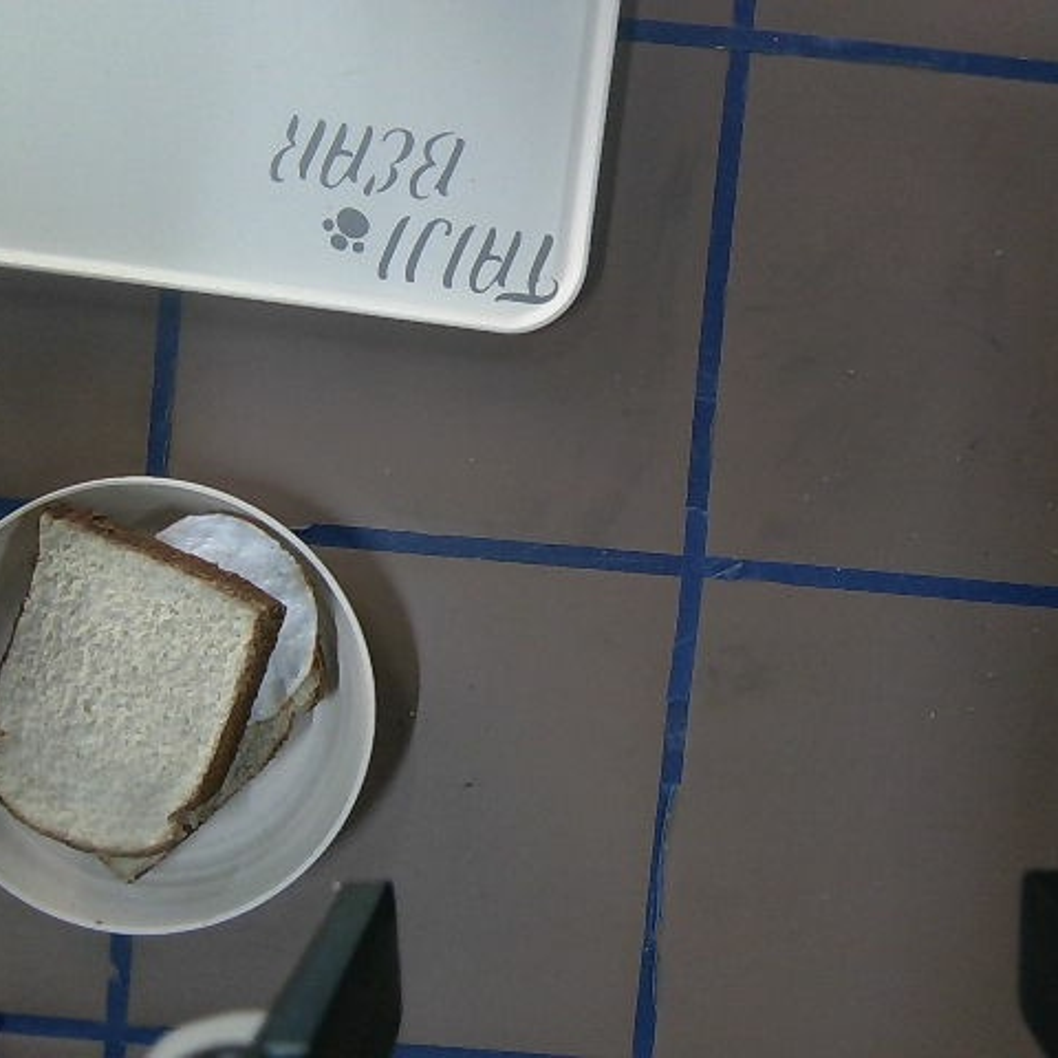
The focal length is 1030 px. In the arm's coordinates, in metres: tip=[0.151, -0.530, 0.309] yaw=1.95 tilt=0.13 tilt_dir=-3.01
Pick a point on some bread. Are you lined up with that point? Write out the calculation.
Bread: pixel (139, 651)
Where the gripper would land: (633, 667)
Error right in the picture ≈ -0.204 m
Error up in the picture ≈ 0.017 m
Picture right, in the arm's axes = (cos(yaw), sin(yaw)) = (cos(1.95), sin(1.95)) = (-0.370, 0.929)
Picture up, in the arm's axes = (-sin(yaw), cos(yaw)) = (-0.929, -0.370)
Move = error right × picture right + error up × picture up = -0.204 × (-0.370, 0.929) + 0.017 × (-0.929, -0.370) = (0.060, -0.196) m
Goal = tip + move = (0.151, -0.530) + (0.060, -0.196) = (0.211, -0.726) m
Distance to move = √(0.060² + (-0.196)²) = 0.205 m
Lined up (within 0.02 m)? 0.205 ≥ 0.02, so no
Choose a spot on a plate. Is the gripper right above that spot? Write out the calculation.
Plate: pixel (281, 821)
Where the gripper would land: (633, 667)
Error right in the picture ≈ -0.161 m
Error up in the picture ≈ -0.065 m
Picture right, in the arm's axes = (cos(yaw), sin(yaw)) = (cos(1.95), sin(1.95)) = (-0.370, 0.929)
Picture up, in the arm's axes = (-sin(yaw), cos(yaw)) = (-0.929, -0.370)
Move = error right × picture right + error up × picture up = -0.161 × (-0.370, 0.929) + (-0.065) × (-0.929, -0.370) = (0.120, -0.126) m
Goal = tip + move = (0.151, -0.530) + (0.120, -0.126) = (0.271, -0.656) m
Distance to move = √(0.120² + (-0.126)²) = 0.174 m
Lined up (within 0.02 m)? 0.174 ≥ 0.02, so no
